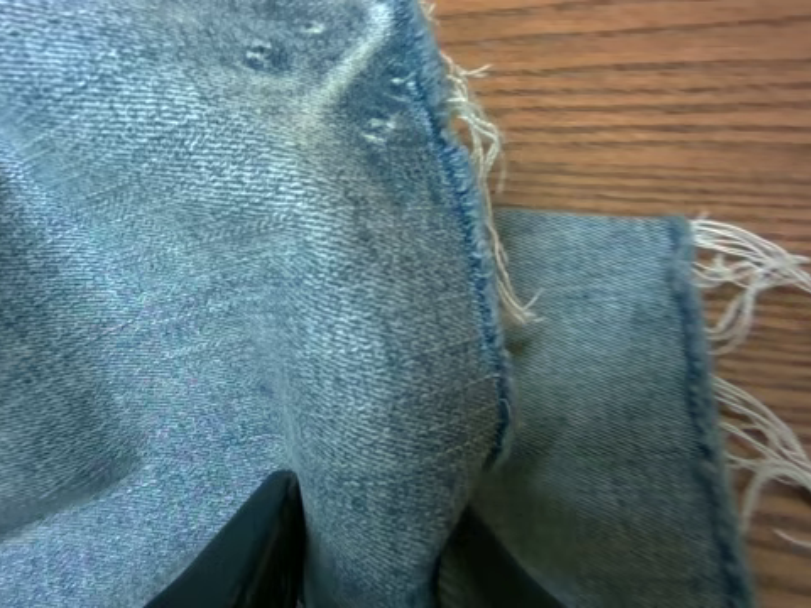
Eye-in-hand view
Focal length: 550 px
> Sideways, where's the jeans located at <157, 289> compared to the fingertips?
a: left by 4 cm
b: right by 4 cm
a
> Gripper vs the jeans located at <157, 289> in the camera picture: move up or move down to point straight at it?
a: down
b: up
b
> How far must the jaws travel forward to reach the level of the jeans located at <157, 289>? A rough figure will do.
3 cm.
